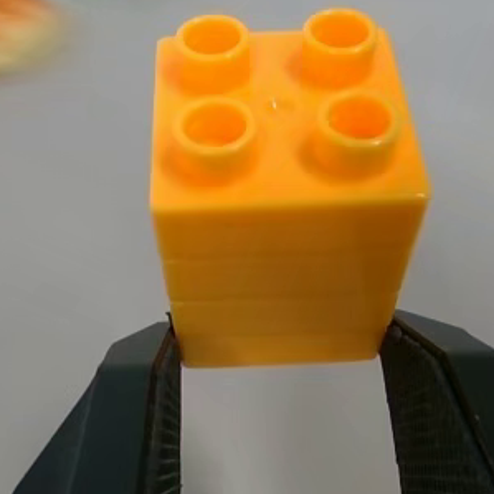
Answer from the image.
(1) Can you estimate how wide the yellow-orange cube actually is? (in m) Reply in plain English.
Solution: I'd say 0.033 m.
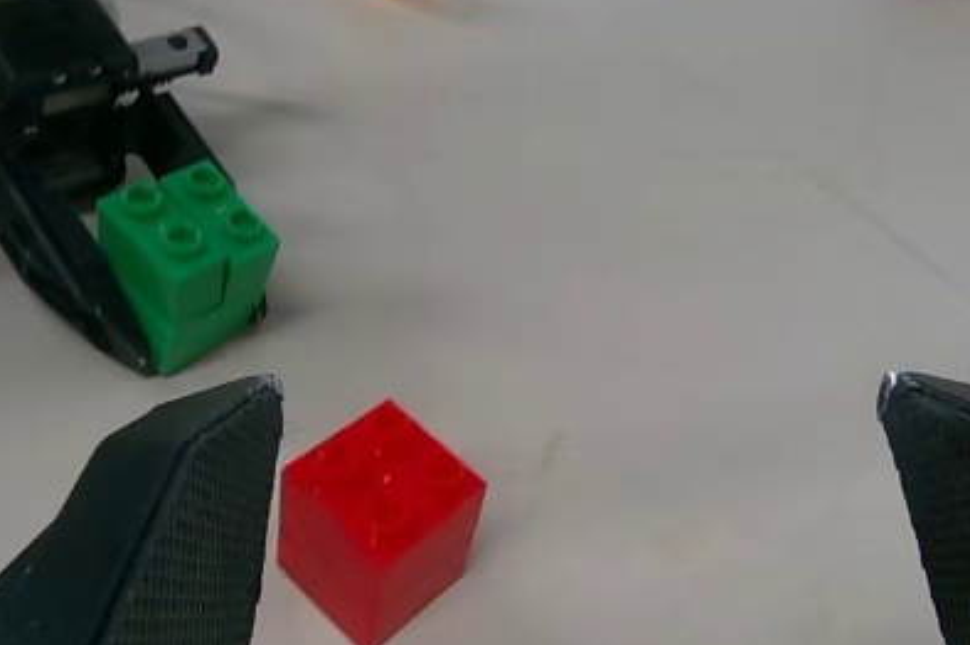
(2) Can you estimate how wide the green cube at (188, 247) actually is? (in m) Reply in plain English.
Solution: I'd say 0.039 m.
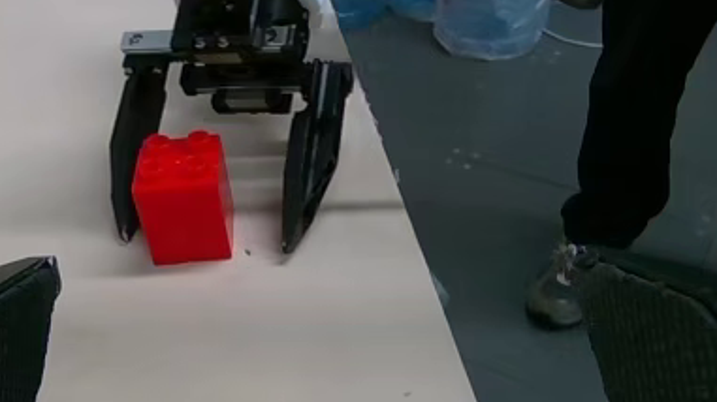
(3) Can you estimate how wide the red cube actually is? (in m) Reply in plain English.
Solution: I'd say 0.034 m.
